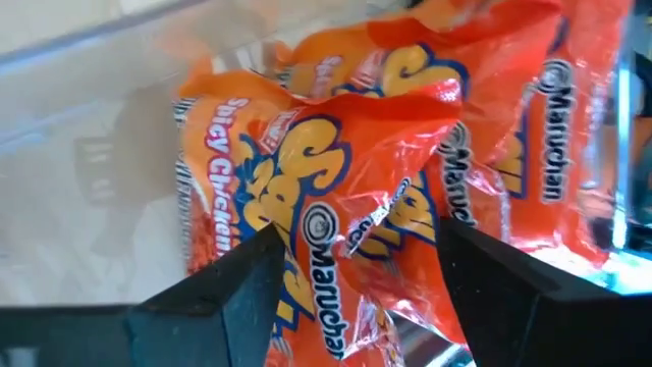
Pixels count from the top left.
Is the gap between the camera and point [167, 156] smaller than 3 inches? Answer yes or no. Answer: no
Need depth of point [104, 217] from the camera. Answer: Relative to the camera, point [104, 217] sits at a depth of 148 millimeters.
